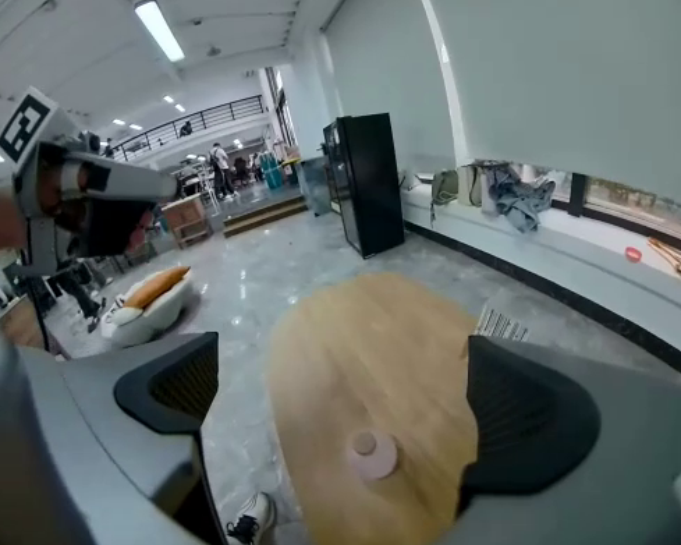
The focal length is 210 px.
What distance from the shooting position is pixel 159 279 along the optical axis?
1307 millimetres

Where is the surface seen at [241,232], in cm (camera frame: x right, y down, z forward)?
(-161.7, -62.3, 315.7)

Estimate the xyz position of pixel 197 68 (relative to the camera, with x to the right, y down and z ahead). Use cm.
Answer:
(-237.3, -318.2, 196.7)

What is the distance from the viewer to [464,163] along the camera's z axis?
4.296ft

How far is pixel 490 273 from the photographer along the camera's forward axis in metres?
1.198

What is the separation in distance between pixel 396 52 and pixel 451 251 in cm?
177.7

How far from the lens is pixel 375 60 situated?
4.582ft

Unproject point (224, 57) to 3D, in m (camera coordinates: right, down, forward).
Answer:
(-1.932, -3.421, 2.035)

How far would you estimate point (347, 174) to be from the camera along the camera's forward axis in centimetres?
135.2

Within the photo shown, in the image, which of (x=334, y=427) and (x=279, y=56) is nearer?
(x=334, y=427)

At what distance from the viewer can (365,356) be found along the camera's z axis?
466 mm

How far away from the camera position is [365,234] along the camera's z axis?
5.253 ft

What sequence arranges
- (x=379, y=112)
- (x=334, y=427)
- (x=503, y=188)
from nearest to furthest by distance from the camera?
(x=334, y=427) < (x=503, y=188) < (x=379, y=112)

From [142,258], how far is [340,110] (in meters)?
4.273

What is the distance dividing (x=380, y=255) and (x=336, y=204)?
1430mm

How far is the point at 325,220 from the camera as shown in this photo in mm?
2726

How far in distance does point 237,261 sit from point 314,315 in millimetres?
1978

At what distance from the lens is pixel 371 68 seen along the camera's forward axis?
4.964 ft

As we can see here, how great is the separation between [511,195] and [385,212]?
891 millimetres

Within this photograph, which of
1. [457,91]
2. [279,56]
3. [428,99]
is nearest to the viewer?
[457,91]

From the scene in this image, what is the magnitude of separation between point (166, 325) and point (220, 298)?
482mm

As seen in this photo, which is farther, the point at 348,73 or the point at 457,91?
the point at 348,73
